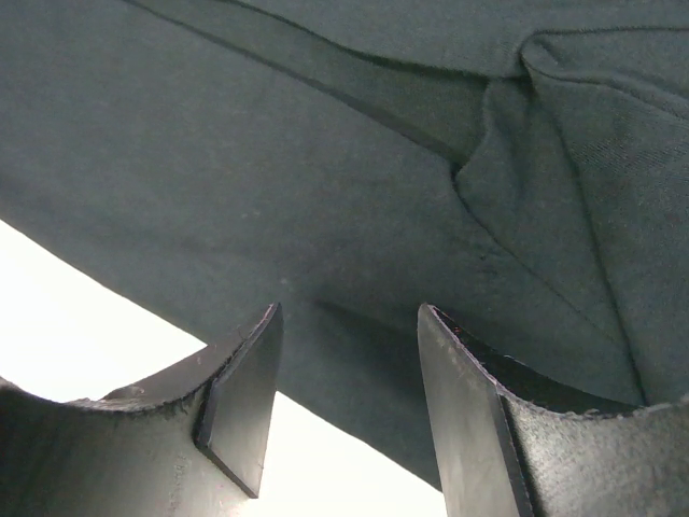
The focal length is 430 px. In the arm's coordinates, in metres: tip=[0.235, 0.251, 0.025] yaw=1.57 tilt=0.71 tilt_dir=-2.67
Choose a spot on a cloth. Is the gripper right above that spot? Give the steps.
Cloth: at (324, 183)
Going straight down, the gripper lands at: (362, 303)
Gap right in the picture ~ -0.015 m
Gap up in the picture ~ 0.045 m
Picture right, in the arm's axes = (cos(yaw), sin(yaw)) = (cos(1.57), sin(1.57)) = (0.001, 1.000)
Picture up, in the arm's axes = (-sin(yaw), cos(yaw)) = (-1.000, 0.001)
Move = gap right * picture right + gap up * picture up = -0.015 * (0.001, 1.000) + 0.045 * (-1.000, 0.001) = (-0.045, -0.015) m
Target = tip + move = (0.235, 0.251) + (-0.045, -0.015) = (0.190, 0.236) m
Length of the move = sqrt((-0.045)**2 + (-0.015)**2) = 0.047 m
Lined up (within 0.02 m)? 0.047 >= 0.02, so no
